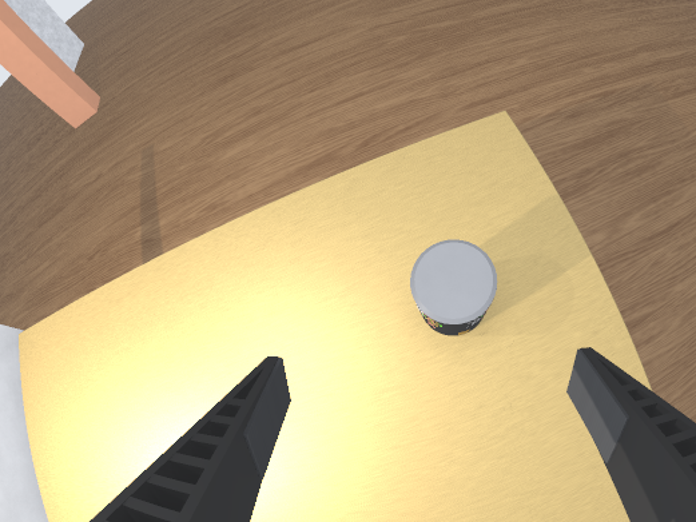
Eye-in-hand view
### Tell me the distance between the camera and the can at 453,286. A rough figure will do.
301mm

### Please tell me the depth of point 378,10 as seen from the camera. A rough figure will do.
1487mm

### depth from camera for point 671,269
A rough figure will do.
859mm

